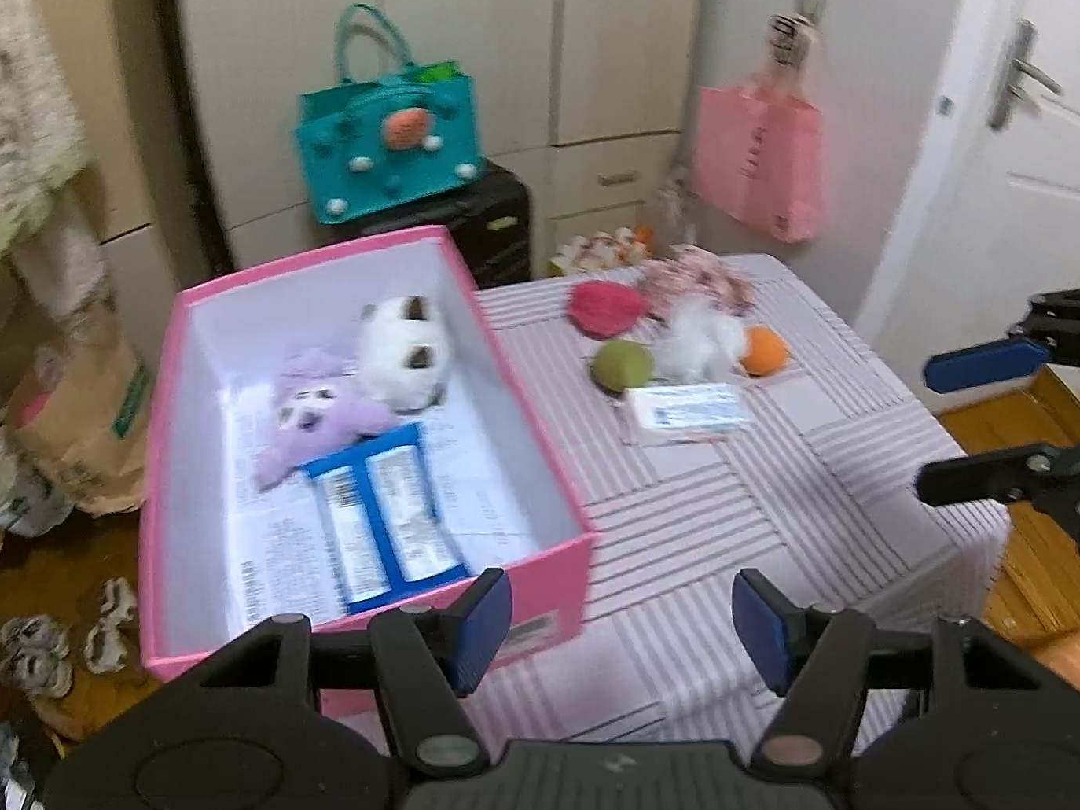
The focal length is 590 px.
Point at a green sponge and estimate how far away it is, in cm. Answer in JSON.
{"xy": [619, 364], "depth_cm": 42.8}
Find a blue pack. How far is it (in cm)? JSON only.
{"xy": [393, 549], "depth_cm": 31.8}
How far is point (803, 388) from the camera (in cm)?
48.2
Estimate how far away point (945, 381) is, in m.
0.23
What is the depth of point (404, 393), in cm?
38.5
